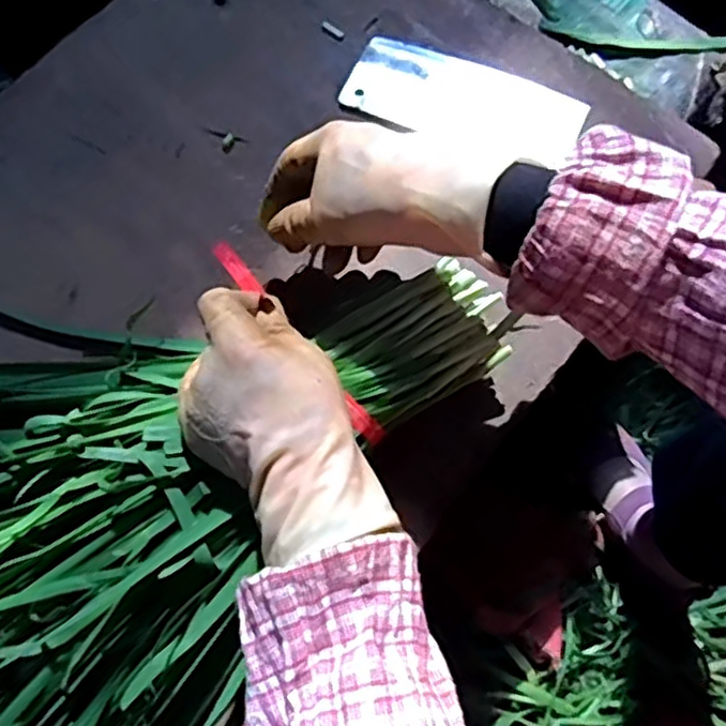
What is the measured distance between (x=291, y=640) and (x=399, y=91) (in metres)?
0.391

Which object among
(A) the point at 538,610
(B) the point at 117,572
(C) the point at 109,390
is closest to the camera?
(B) the point at 117,572

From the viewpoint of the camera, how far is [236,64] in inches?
21.36

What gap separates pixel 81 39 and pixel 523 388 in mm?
424

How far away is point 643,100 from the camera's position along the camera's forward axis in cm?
53.6

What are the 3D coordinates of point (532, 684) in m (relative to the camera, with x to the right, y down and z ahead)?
(0.157, 0.298, 0.672)

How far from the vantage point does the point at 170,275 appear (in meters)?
0.506

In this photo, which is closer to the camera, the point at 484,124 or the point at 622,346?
the point at 622,346

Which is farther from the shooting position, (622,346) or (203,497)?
(203,497)

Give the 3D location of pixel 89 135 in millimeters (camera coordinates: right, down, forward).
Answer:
(-202, -168, 535)

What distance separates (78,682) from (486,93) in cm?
47.3

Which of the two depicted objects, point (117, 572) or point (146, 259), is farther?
point (146, 259)

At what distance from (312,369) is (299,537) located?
0.089m

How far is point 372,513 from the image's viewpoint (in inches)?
14.23

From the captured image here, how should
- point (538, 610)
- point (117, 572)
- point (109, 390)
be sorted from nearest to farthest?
point (117, 572), point (109, 390), point (538, 610)

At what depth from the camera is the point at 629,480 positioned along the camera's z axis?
74.3 cm

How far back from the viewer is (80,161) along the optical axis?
53.1 centimetres

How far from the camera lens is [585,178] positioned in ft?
1.030

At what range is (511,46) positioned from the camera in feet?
1.791

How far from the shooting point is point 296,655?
0.313 m

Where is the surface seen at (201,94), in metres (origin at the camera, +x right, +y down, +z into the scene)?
(-0.119, -0.198, 0.536)

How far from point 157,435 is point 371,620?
18.1 centimetres

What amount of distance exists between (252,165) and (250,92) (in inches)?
2.28
